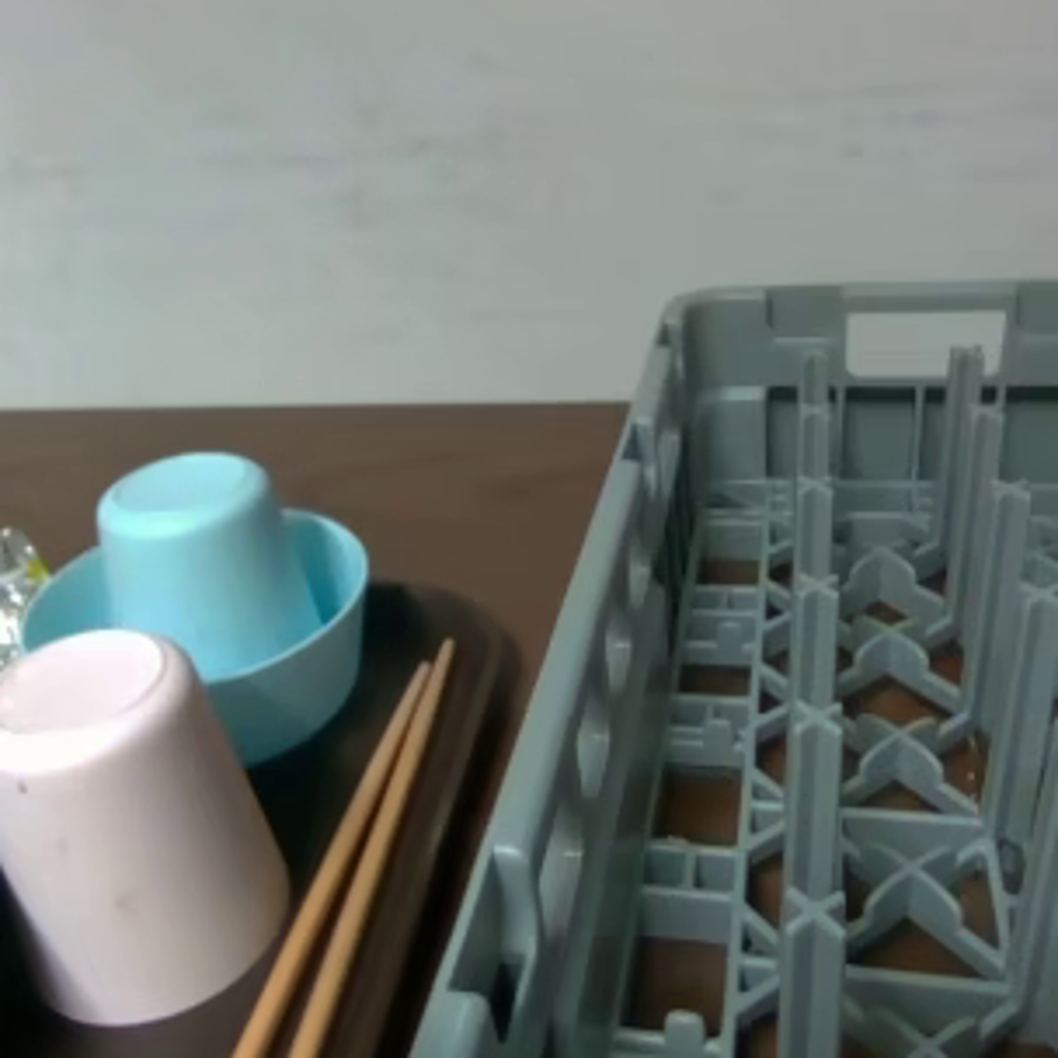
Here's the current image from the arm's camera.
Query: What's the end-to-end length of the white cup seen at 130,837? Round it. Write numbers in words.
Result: Ten centimetres
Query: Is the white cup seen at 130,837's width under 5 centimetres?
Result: No
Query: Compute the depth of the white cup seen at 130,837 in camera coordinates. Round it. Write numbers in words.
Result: Twenty-seven centimetres
